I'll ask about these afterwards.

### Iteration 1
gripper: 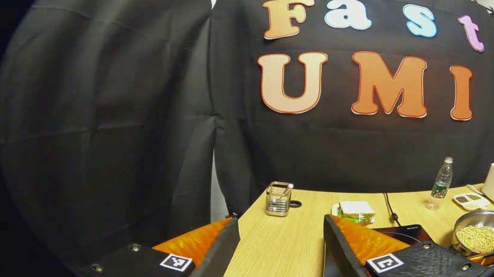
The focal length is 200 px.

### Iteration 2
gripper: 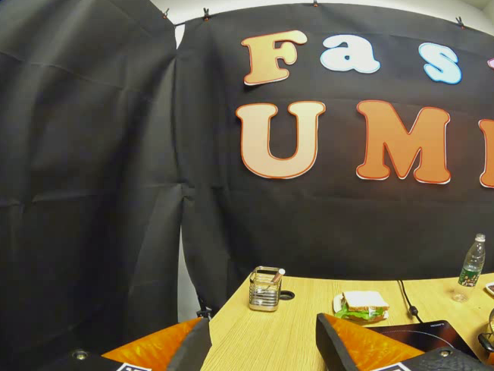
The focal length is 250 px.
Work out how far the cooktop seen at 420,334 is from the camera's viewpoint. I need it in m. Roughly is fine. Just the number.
0.27

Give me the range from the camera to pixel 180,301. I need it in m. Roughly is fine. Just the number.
0.96

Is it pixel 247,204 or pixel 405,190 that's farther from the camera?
pixel 247,204

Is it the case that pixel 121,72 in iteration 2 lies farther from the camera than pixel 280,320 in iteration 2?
yes

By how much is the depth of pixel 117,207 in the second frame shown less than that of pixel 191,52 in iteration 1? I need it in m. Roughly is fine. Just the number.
0.17

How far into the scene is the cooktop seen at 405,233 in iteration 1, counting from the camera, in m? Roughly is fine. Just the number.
0.30

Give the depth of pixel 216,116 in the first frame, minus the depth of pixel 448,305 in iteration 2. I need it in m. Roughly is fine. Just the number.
0.64

